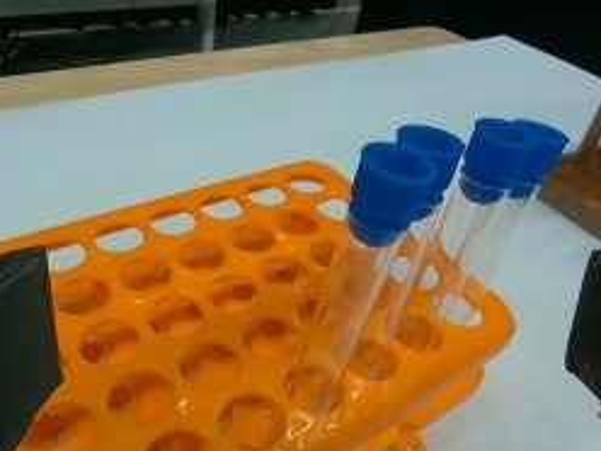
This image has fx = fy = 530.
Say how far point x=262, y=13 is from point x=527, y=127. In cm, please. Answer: 247.7
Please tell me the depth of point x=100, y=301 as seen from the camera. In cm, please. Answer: 17.7
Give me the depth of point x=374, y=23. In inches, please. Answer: 60.7
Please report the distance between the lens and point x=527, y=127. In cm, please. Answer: 16.0
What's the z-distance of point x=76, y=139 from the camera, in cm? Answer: 33.0
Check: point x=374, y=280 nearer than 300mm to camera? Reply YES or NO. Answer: YES
